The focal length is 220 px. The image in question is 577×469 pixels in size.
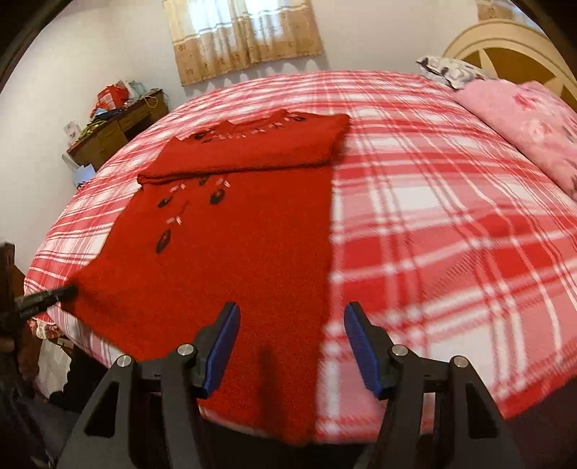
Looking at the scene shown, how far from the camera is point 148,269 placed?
0.214 m

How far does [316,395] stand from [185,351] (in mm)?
85

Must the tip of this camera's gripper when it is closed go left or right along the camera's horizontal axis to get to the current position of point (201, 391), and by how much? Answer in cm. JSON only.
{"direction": "left", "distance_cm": 3.1}

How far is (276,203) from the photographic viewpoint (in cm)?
23.5

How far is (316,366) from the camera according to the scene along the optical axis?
12.3 centimetres

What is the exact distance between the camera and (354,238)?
181 millimetres

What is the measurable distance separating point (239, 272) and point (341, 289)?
8.7 cm

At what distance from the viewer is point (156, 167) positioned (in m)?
0.354

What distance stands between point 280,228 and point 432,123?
1.387ft

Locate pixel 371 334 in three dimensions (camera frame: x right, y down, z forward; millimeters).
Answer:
(34, 36, 83)

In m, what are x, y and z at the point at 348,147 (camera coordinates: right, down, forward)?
(0.090, -0.158, 0.312)

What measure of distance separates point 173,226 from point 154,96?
2.631 m

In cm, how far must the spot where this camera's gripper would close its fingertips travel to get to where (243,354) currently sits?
5.0

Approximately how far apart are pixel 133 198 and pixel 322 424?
439mm

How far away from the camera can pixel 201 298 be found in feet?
0.583

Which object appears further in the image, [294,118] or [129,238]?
[294,118]

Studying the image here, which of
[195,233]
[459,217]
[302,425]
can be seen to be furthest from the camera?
[195,233]

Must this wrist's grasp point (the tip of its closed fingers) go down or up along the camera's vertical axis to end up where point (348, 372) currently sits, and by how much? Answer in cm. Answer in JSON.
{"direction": "down", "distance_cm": 4.0}

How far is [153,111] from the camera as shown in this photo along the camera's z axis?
1.761m

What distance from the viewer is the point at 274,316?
15.3 centimetres

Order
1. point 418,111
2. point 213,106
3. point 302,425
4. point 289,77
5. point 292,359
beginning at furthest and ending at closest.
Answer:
point 289,77
point 213,106
point 418,111
point 292,359
point 302,425

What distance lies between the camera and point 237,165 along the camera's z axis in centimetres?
29.7

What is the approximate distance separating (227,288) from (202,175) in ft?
0.727

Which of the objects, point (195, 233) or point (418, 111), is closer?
point (195, 233)

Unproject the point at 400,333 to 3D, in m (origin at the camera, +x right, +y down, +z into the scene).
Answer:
(0.069, 0.054, 0.119)

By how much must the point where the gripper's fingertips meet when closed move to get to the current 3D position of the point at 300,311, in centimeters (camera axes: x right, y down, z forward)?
(0.6, 0.8, 2.2)

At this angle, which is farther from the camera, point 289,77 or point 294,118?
point 289,77
